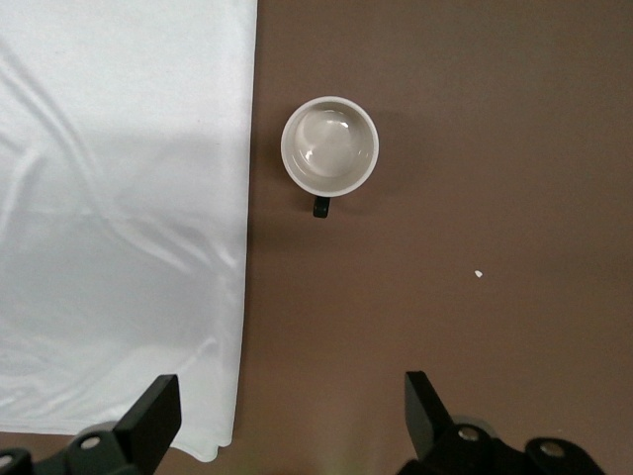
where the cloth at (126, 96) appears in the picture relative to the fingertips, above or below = Above
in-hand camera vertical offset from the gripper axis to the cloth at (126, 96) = Up 0.192 m
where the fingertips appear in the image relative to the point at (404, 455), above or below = Above
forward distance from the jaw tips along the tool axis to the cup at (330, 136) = 0.304 m
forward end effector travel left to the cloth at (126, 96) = 0.306 m
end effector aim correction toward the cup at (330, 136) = Right 0.028 m, up 0.146 m
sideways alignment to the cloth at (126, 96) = Left 0.211 m
